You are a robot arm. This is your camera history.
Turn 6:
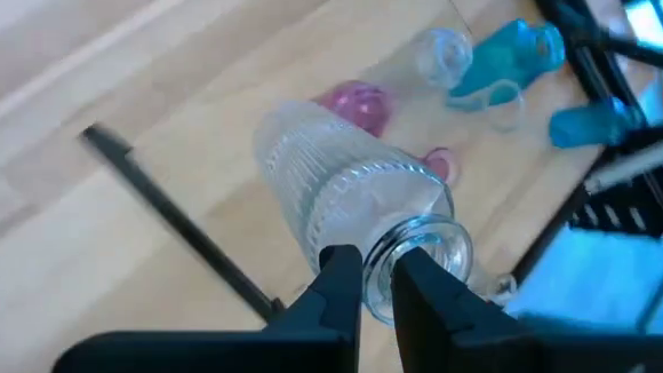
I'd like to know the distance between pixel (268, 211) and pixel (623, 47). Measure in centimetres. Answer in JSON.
{"answer_cm": 56.5}

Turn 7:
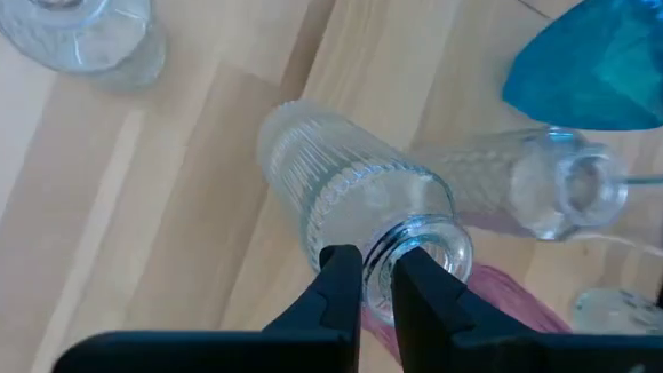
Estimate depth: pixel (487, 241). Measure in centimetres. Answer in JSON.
{"answer_cm": 34.1}

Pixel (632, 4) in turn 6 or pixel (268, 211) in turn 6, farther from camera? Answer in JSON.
{"answer": "pixel (632, 4) in turn 6"}

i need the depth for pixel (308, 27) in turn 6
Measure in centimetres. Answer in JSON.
{"answer_cm": 40.1}

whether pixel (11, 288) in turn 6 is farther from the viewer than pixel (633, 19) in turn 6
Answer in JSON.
{"answer": false}

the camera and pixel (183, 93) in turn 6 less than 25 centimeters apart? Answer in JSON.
{"answer": false}

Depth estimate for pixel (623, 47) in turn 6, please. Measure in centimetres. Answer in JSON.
{"answer_cm": 53.3}

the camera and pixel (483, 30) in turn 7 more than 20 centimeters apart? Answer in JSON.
{"answer": true}

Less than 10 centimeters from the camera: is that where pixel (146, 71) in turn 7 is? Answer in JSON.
{"answer": false}

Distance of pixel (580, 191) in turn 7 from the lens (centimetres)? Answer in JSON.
{"answer_cm": 15.1}

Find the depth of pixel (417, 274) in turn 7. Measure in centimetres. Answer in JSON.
{"answer_cm": 8.2}

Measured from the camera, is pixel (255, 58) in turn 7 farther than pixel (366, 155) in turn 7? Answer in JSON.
{"answer": true}

